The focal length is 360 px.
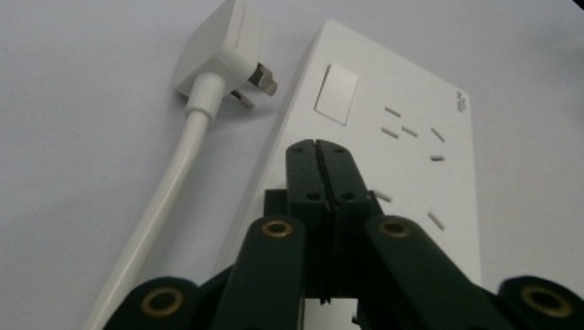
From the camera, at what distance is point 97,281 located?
104 mm

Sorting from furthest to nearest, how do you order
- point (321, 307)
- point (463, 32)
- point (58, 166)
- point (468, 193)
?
point (463, 32)
point (468, 193)
point (58, 166)
point (321, 307)

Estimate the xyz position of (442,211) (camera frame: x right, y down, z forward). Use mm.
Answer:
(56, 17, 138)

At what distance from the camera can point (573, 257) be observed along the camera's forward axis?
19.2cm

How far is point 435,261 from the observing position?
0.207ft

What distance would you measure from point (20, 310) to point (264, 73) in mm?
111

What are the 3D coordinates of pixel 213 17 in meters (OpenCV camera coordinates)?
(-0.032, -0.060, 0.143)

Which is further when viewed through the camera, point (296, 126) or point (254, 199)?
point (296, 126)

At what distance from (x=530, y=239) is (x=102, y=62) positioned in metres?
0.216

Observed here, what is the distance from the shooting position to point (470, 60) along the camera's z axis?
10.05 inches

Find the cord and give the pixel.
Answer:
(153,208)

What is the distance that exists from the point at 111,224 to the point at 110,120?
0.040 m

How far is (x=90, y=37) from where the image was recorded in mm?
143

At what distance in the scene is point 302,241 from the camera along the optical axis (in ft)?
0.220

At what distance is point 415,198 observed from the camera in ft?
0.446

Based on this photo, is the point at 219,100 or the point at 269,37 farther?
the point at 269,37

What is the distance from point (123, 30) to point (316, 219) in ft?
0.423

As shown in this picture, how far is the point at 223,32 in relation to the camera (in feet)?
0.417
